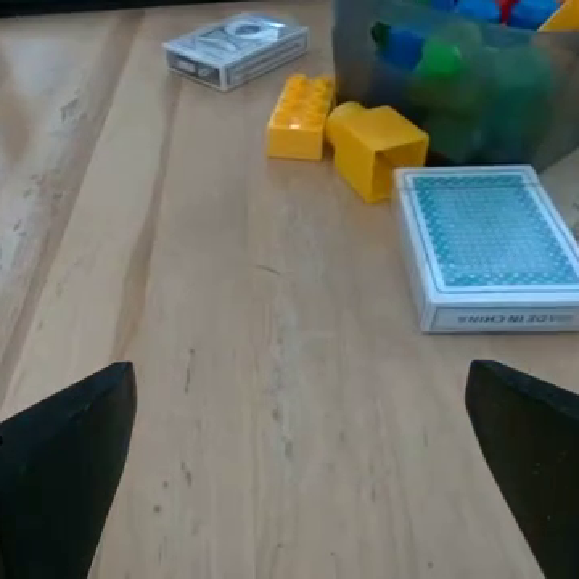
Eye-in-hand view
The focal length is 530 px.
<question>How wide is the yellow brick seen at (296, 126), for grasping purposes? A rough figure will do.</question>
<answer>Somewhere near 3 cm.</answer>
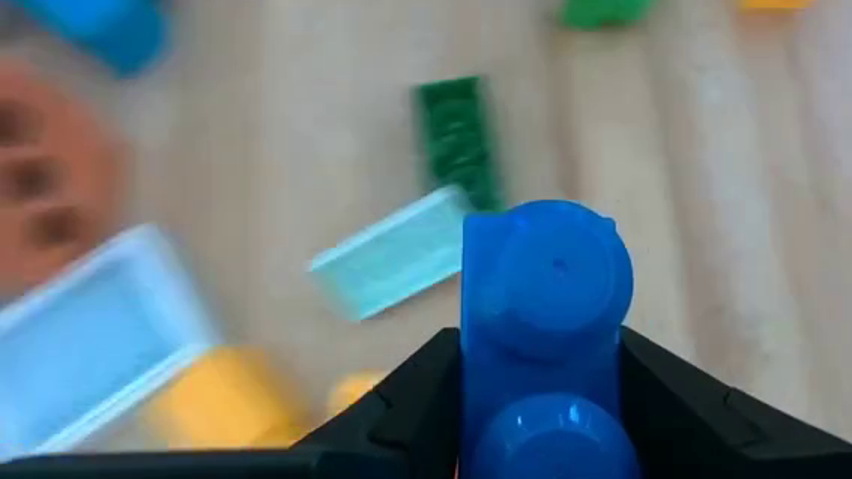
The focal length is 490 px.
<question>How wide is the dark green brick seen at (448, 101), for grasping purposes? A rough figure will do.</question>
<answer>Somewhere near 3 cm.</answer>
